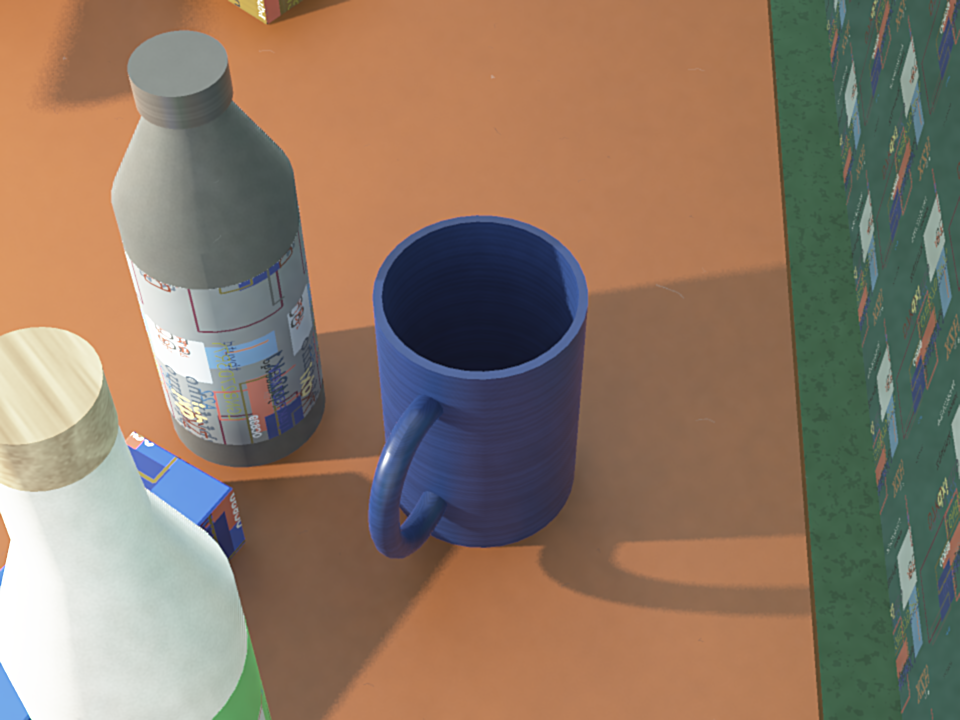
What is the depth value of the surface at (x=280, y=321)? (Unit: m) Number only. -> 0.522
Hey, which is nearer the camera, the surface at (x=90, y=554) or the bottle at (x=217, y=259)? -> surface at (x=90, y=554)
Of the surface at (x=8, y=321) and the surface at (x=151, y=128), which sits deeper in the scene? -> surface at (x=8, y=321)
